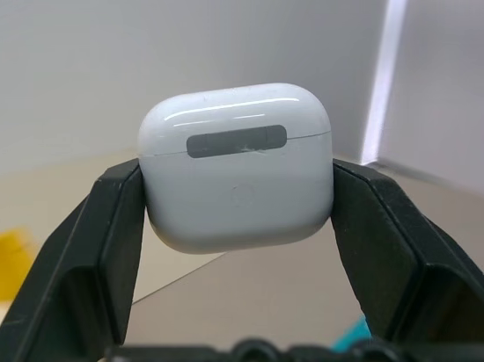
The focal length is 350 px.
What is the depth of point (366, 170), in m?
0.089
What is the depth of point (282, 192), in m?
0.088
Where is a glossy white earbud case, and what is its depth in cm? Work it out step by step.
Location: (236, 159)
Opposite edges: (144, 179), (332, 156)
Size in the image = √((332 − 144)² + (179 − 156)²) = 189 px
Physical size ≈ 4.9 cm
Distance = focal length × physical size / size in the image = 350 × 4.9 / 189 = 9.1 cm
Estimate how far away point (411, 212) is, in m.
0.068
